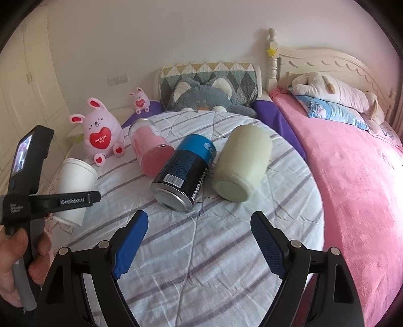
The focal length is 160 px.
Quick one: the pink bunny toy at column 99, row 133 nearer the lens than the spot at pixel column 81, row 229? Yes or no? No.
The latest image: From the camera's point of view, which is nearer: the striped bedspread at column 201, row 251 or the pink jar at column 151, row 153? The striped bedspread.
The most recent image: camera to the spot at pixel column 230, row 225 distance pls 0.196 meters.
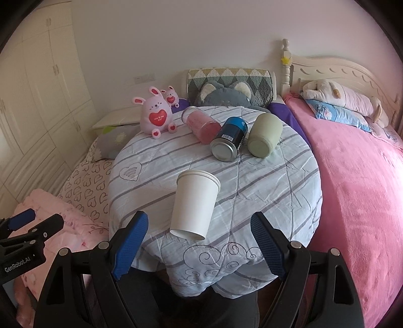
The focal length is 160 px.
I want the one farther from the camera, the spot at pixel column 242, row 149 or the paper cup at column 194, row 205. The spot at pixel column 242, row 149.
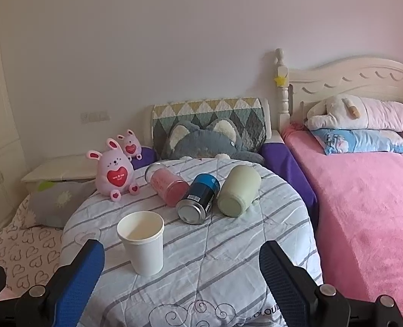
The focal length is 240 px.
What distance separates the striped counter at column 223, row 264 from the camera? 0.360 meters.
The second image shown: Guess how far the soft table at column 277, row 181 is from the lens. 0.284 meters.
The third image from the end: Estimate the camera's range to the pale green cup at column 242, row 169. 0.191 meters.
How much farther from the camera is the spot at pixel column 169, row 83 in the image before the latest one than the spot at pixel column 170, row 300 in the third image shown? 1.023 meters.
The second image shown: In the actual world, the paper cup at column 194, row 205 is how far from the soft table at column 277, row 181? 0.180 meters.
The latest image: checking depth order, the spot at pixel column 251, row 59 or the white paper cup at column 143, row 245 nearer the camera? The white paper cup at column 143, row 245.
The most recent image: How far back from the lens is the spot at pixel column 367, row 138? 1.081 meters.
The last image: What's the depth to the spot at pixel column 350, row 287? 0.461 meters.
